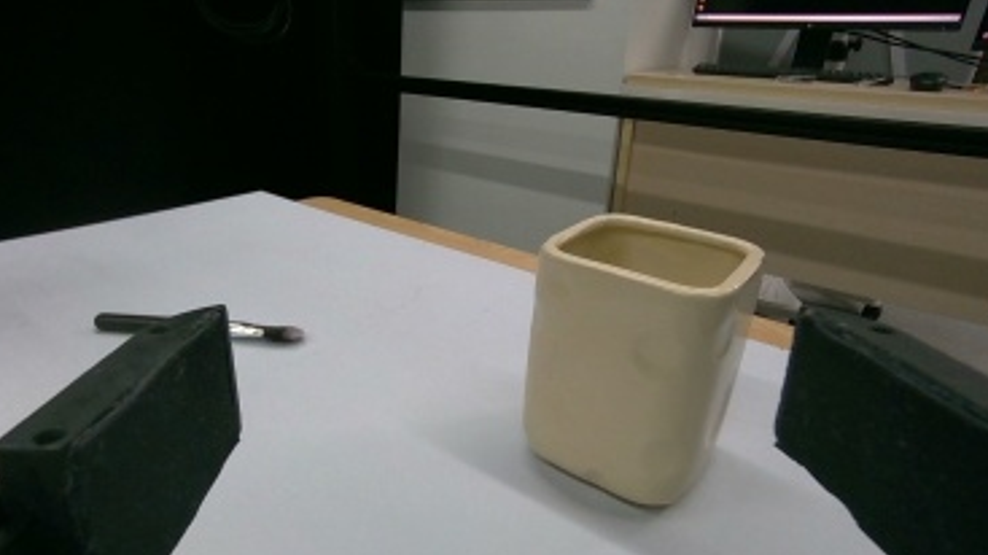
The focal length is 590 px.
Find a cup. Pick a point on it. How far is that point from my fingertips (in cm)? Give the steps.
Where the fingertips would meet: pixel (500, 324), depth ≈ 11.2 cm
Cup: pixel (636, 356), depth ≈ 22.6 cm
Ahead = object depth - fingertip depth = 22.6 - 11.2 = 11.4 cm
Right of the fingertips ≈ 6.2 cm
Down from the fingertips ≈ 1.9 cm
Total distance = sqrt(ahead^2 + right^2 + down^2) = sqrt(11.4^2 + 6.2^2 + 1.9^2) = 13.1 cm
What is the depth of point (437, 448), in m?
0.29
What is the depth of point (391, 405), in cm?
32.1
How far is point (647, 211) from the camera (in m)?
1.51
